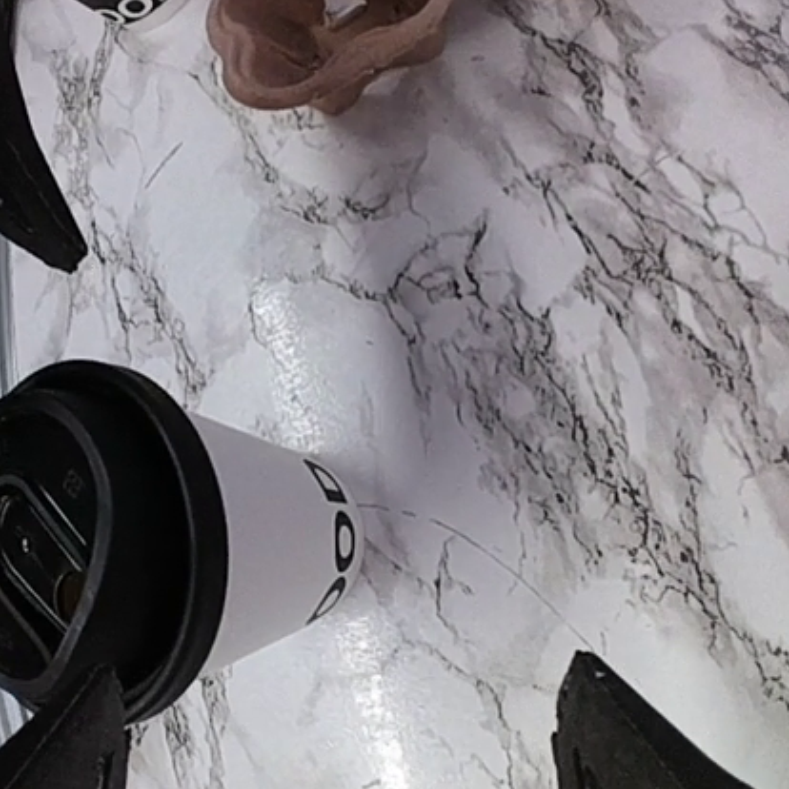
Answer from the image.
| the cup seen at column 128, row 534 forward distance from tips along the tool axis | 3 centimeters |
| the cup seen at column 128, row 534 left or right of hand | Left |
